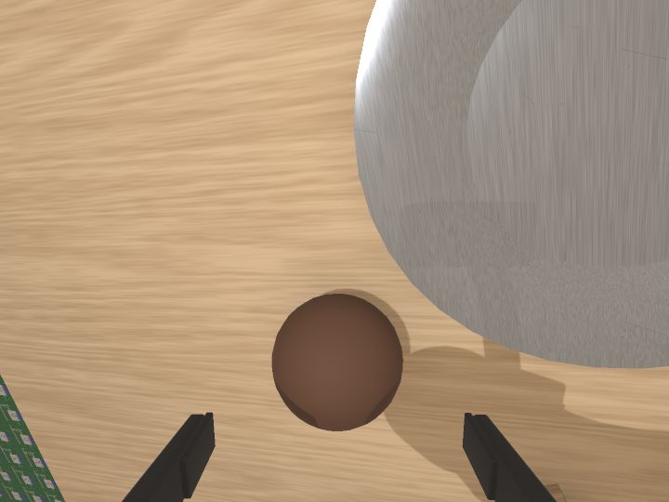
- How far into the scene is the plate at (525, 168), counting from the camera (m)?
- 0.157 m.
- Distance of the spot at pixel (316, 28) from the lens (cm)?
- 15.9 cm, roughly.
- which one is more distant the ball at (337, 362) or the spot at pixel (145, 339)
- The spot at pixel (145, 339), it's more distant.
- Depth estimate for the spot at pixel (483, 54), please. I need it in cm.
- Somewhere near 14.5 cm.
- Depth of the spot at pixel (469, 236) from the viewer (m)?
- Maybe 0.168 m.
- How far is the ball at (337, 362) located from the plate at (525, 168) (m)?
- Just about 0.120 m.
